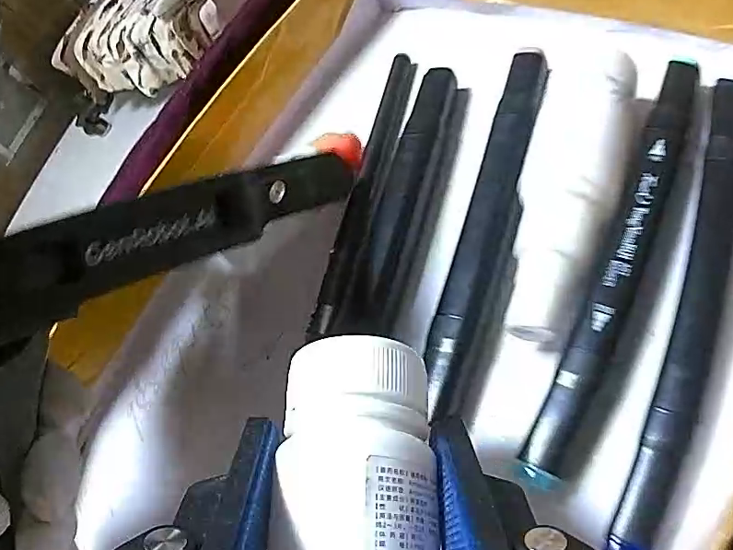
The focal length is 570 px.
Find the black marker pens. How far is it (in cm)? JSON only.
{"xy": [491, 214], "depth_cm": 16.4}
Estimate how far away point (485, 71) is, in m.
0.202
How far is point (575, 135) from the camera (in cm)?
14.4
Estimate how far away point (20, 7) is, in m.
2.237
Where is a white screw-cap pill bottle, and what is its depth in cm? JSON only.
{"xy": [357, 499], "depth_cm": 9.7}
